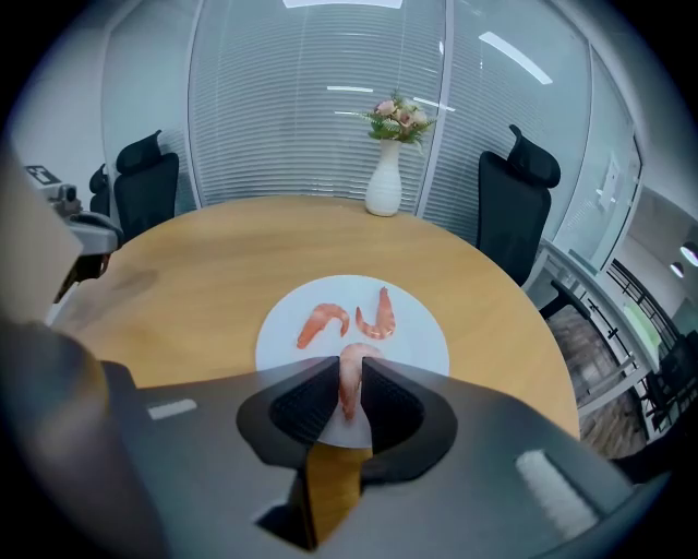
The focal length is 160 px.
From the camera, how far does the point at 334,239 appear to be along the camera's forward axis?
0.290m

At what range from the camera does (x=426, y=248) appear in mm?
298

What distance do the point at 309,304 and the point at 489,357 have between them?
18.4cm

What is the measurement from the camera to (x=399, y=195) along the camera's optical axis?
1.355 feet

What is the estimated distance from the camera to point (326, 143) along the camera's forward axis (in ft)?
1.713

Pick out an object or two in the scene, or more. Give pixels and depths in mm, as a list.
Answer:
- plate (421,344): 125 mm

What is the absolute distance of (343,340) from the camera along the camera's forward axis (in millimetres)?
127

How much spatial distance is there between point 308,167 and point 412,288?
25.22 inches

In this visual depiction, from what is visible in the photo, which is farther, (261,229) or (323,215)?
(323,215)

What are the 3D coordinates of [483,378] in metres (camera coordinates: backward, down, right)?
(-0.106, 0.088, 0.115)

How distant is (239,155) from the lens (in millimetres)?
528

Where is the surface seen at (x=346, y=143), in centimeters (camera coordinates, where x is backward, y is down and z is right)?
(-52.3, -50.2, -1.9)

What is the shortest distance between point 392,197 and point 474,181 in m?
0.508

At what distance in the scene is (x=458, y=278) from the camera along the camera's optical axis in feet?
0.736

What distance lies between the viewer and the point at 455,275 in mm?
231

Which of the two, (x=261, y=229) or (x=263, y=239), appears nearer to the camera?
(x=263, y=239)

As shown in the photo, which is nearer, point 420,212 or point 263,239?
point 263,239

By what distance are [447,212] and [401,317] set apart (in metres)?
0.728
